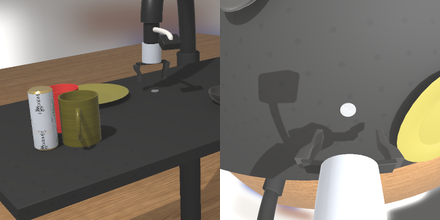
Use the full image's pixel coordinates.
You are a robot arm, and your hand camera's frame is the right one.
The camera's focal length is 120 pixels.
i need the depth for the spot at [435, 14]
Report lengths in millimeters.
82 millimeters.
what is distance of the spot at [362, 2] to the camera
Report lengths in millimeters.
Maybe 98 millimeters.
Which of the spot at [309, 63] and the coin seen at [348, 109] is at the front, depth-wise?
I'd say the spot at [309, 63].
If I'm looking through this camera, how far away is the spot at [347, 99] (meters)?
About 0.168 meters from the camera.
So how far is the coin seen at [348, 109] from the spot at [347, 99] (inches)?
0.6 inches
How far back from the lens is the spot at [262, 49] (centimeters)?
About 13.9 centimeters from the camera.
